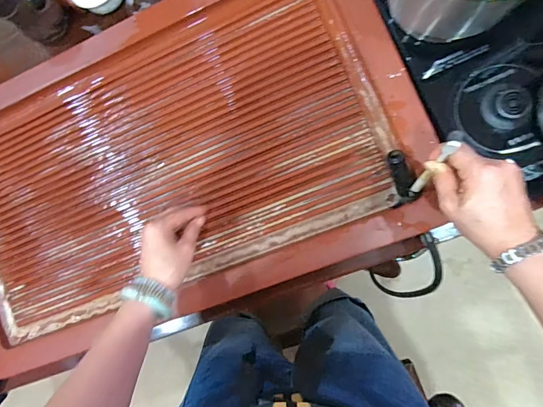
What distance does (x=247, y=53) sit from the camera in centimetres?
55.1

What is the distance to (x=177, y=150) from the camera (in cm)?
55.2

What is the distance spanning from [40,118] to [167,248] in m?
0.34

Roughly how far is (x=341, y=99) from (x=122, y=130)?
1.119 feet

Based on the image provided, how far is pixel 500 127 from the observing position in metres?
0.51

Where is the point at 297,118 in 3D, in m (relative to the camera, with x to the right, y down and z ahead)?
(0.036, -0.129, 0.555)

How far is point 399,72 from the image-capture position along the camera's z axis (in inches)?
20.50

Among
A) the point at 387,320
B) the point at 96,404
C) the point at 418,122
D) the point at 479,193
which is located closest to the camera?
the point at 96,404

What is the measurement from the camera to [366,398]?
45.6cm

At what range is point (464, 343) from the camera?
4.166ft

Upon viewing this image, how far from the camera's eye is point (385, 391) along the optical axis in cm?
50.4

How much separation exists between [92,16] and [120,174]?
12.20 inches

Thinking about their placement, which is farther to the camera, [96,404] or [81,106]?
[81,106]

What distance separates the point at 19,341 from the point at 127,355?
334 mm

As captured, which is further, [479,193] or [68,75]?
[68,75]

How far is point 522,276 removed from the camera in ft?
1.20

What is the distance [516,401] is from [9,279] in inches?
57.07

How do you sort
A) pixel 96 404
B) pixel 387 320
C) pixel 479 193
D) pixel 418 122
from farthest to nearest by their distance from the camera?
pixel 387 320 → pixel 418 122 → pixel 479 193 → pixel 96 404

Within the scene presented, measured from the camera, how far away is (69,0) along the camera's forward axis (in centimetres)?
56.1

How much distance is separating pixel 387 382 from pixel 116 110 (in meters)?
0.56

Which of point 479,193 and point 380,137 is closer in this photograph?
point 479,193

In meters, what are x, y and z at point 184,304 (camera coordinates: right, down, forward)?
(-0.133, 0.151, 0.543)

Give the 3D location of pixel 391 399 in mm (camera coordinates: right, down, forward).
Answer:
(144, 240, 485)
